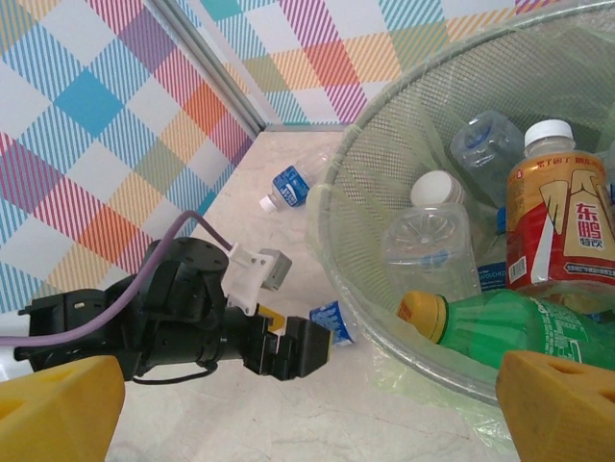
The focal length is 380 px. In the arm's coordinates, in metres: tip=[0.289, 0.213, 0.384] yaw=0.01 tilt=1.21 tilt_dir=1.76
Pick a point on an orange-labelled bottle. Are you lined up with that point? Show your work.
Orange-labelled bottle: at (561, 231)
Going straight down, the gripper lands: below the picture
Error right in the picture ≈ 0.102 m
Error up in the picture ≈ 0.110 m
Picture right, in the arm's axes = (cos(yaw), sin(yaw)) = (cos(0.01), sin(0.01)) = (1.000, 0.010)
Picture up, in the arm's axes = (-sin(yaw), cos(yaw)) = (-0.010, 1.000)
Move = error right * picture right + error up * picture up = 0.102 * (1.000, 0.010) + 0.110 * (-0.010, 1.000) = (0.101, 0.111) m
Target = tip + move = (0.289, 0.213) + (0.101, 0.111) = (0.390, 0.324) m
Distance to move = sqrt(0.101^2 + 0.111^2) = 0.150 m
Lined up (within 0.02 m)? 0.150 >= 0.02, so no
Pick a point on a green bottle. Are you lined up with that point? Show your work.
Green bottle: at (519, 333)
Going straight down, the gripper lands: below the picture
Error right in the picture ≈ 0.060 m
Error up in the picture ≈ 0.053 m
Picture right, in the arm's axes = (cos(yaw), sin(yaw)) = (cos(0.01), sin(0.01)) = (1.000, 0.010)
Picture up, in the arm's axes = (-sin(yaw), cos(yaw)) = (-0.010, 1.000)
Move = error right * picture right + error up * picture up = 0.060 * (1.000, 0.010) + 0.053 * (-0.010, 1.000) = (0.059, 0.054) m
Target = tip + move = (0.289, 0.213) + (0.059, 0.054) = (0.348, 0.267) m
Distance to move = sqrt(0.059^2 + 0.054^2) = 0.080 m
Lined up (within 0.02 m)? 0.080 >= 0.02, so no
